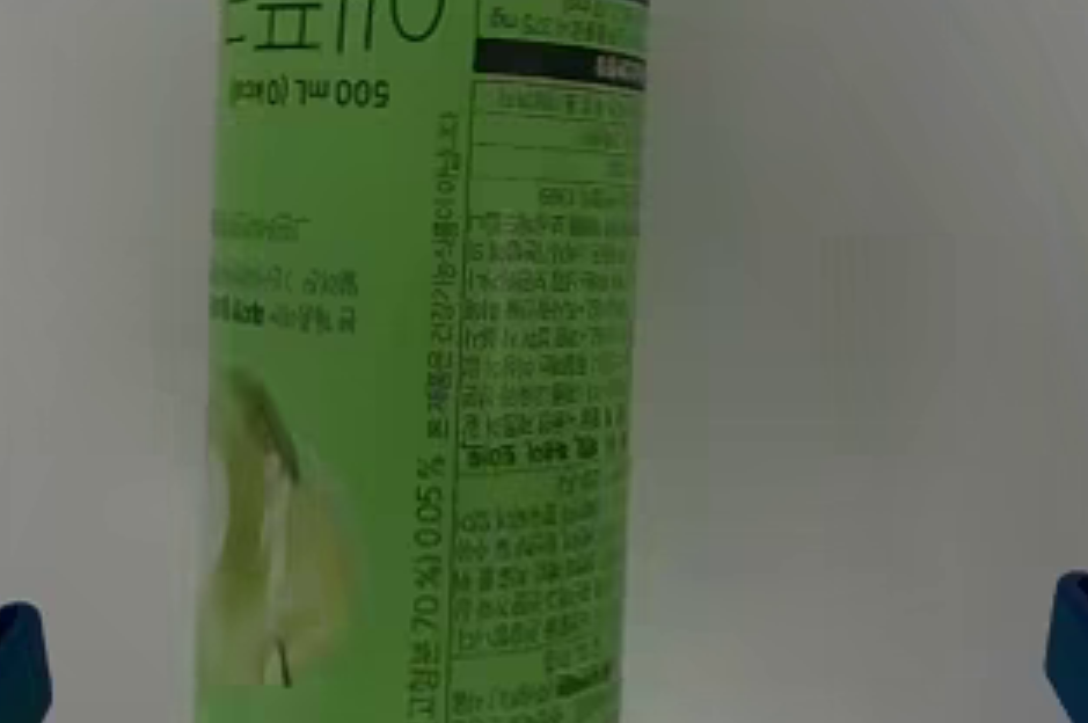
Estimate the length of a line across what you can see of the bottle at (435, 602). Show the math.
True size ≈ 5.8 cm
Opposite edges: (203, 593), (623, 610)
Size in pixels = √((623 - 203)² + (610 - 593)²) = 420 px
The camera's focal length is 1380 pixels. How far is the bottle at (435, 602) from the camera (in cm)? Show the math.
Depth = focal length × true size / size in pixels = 1380 × 5.8 / 420 = 19.1 cm
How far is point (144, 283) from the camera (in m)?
0.242
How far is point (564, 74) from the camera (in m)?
0.181
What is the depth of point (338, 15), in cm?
17.6
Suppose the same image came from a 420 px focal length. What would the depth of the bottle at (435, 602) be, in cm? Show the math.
Depth = focal length × true size / size in pixels = 420 × 5.8 / 420 = 5.8 cm
